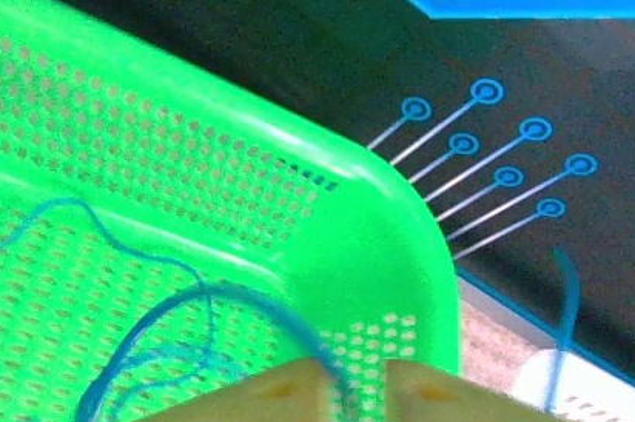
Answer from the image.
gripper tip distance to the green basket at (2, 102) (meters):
0.23
